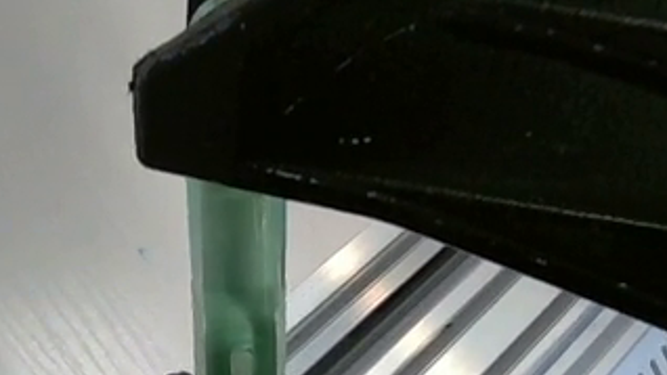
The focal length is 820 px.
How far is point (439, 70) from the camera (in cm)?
7.9
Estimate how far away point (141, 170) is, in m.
0.280
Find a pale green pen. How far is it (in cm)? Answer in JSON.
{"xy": [238, 229], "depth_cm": 11.1}
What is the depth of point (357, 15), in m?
0.077
